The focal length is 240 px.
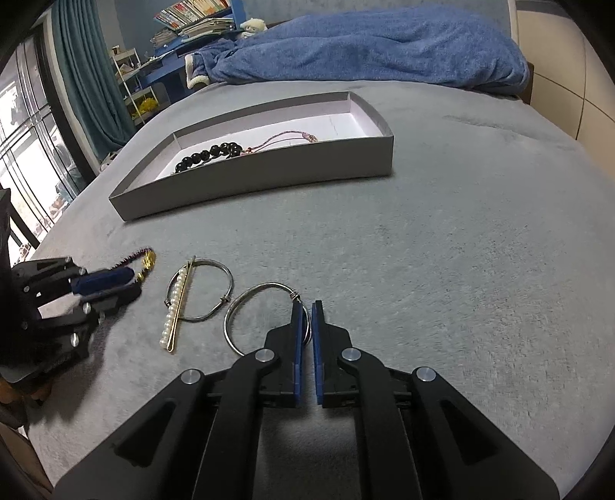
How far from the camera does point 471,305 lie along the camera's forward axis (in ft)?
0.330

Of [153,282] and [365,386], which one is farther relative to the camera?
[153,282]

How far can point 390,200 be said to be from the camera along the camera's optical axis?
16.4cm

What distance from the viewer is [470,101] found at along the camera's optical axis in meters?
0.380

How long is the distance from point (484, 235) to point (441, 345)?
8.8 cm

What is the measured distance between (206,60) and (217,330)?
3.594 feet

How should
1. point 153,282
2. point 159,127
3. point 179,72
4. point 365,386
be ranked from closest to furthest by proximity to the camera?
1. point 365,386
2. point 153,282
3. point 159,127
4. point 179,72

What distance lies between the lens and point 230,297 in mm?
131

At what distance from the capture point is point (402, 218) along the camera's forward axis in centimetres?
15.0

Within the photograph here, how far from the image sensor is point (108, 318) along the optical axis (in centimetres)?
13.0

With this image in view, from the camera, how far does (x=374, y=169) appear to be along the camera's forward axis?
0.588 feet

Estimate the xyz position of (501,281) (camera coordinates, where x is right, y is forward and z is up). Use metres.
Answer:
(0.117, 0.104, -0.018)

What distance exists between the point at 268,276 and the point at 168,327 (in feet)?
0.222

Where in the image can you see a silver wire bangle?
[246,307]

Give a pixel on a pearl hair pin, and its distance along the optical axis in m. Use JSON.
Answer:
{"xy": [175, 303], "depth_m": 0.125}

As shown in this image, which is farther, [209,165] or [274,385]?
[209,165]

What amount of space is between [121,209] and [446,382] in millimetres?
297

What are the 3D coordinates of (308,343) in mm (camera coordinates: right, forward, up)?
(2, 106, -43)

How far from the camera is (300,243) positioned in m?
0.149
